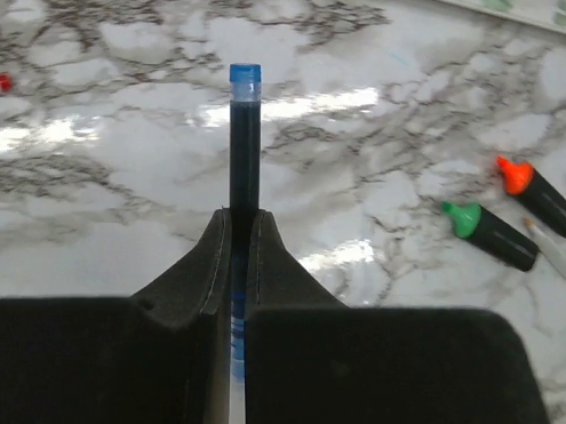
14 mm wide hole, the green highlighter located at <477, 226> pass or not
Return a boolean.
false

Estimate the real-world distance between the orange highlighter located at <526, 184> and the green highlighter located at <477, 226>. Answer in millimeters. Just the number.
55

Guess how far the green highlighter located at <477, 226> is from the lens. Answer in millimeters. Just the number.
306

How far into the scene is the thin dark-blue pen located at <244, 73>, counting from the camera? Answer in millimeters. Just the number.
132

